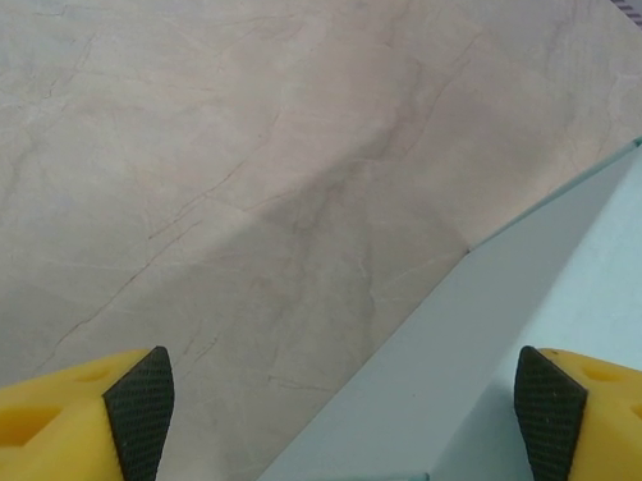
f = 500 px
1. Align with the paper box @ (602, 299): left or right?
right
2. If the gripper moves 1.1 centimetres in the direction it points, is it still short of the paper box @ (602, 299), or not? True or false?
true
